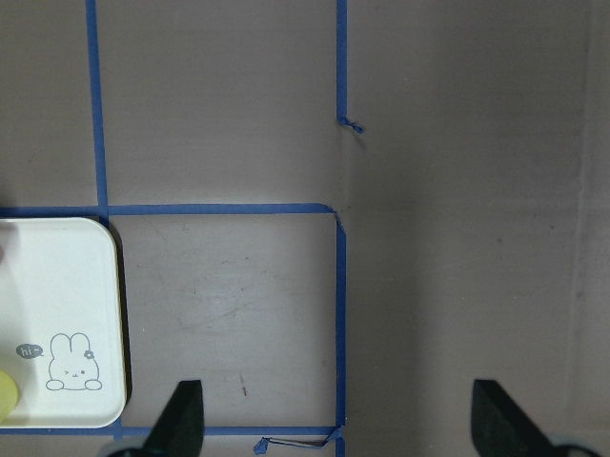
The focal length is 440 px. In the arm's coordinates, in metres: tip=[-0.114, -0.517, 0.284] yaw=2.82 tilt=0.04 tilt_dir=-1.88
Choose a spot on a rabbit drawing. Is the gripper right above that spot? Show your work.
Rabbit drawing: at (71, 362)
Where the gripper would land: (322, 264)
Offset right in the image ~ -0.266 m
Offset up in the image ~ -0.098 m
Image right, in the arm's axes = (cos(yaw), sin(yaw)) = (cos(2.82), sin(2.82)) = (-0.949, 0.316)
Image up, in the arm's axes = (-sin(yaw), cos(yaw)) = (-0.316, -0.949)
Move = offset right * image right + offset up * image up = -0.266 * (-0.949, 0.316) + (-0.098) * (-0.316, -0.949) = (0.283, 0.009) m
New position = tip + move = (-0.114, -0.517) + (0.283, 0.009) = (0.169, -0.508) m
Length of the move = sqrt(0.283**2 + 0.009**2) = 0.283 m
Lined up (within 0.02 m)? 0.283 >= 0.02, so no
